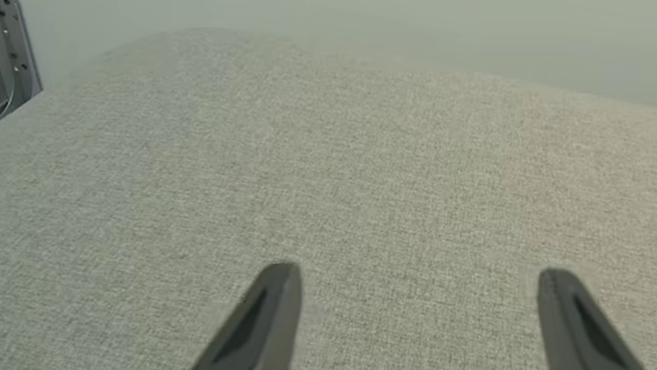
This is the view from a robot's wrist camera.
(1) The point at (230, 18) is how far from the point at (188, 115), in mm? Leave out the unit.
Solution: 392
(2) Is the point at (432, 225) nearer the camera than the point at (39, 130), or is it the reverse?
Solution: point at (432, 225)
(3) how far the point at (48, 280) from the point at (254, 66)
I need it in mm. Leave out the unit.
Solution: 211
(4) How far back from the lens is the point at (613, 205), in mm? Leave out the unit.
Solution: 301
(5) Tell me how far into the scene the point at (48, 280) sits, measured from the camera. I need it in mm. Leave out the unit.
Solution: 249
(6) Tell me the distance from the viewpoint to the point at (188, 115). I need it in mm. Leave out the unit.
Solution: 354
(7) Length of the straight line joining the point at (39, 130) and the point at (613, 205), in mm? Leave out the unit.
Solution: 310
